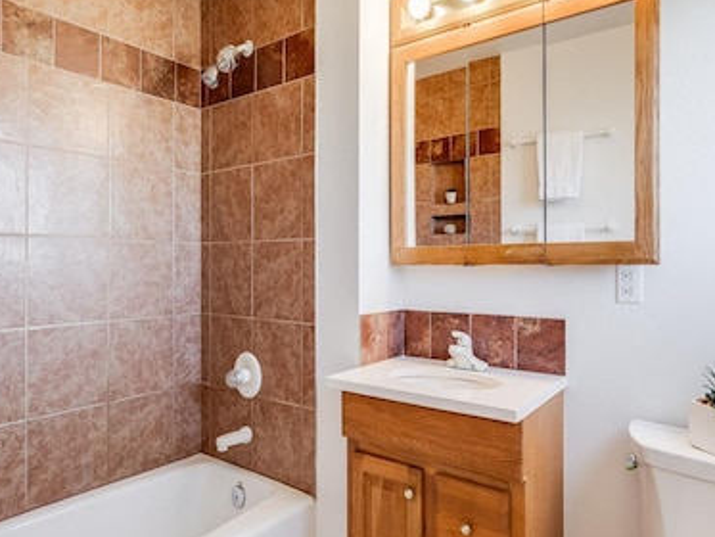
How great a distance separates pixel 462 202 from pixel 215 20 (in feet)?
4.60

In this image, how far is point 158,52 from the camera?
216 cm

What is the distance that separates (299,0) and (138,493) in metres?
2.01

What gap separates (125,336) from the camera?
205cm

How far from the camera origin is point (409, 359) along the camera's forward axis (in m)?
1.93

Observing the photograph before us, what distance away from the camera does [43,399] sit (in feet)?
5.93

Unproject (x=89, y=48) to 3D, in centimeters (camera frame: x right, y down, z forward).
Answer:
(-101, -82, 192)

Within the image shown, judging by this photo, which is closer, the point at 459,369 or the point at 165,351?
the point at 459,369

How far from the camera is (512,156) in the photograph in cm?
170

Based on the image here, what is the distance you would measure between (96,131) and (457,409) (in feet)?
5.40

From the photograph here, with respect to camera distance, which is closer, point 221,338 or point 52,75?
point 52,75

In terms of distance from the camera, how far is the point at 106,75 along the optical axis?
197 cm

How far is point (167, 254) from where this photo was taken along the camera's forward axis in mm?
2194

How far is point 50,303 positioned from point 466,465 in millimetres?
1508

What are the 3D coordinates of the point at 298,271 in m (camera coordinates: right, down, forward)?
(-0.23, 0.01, 1.96)

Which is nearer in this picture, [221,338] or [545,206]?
[545,206]

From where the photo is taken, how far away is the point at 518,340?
1718 millimetres

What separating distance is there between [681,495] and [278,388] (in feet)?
4.39

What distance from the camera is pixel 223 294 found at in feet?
7.31

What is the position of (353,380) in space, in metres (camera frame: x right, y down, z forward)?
(-0.01, 0.34, 1.58)

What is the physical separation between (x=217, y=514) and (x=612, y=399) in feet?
5.23
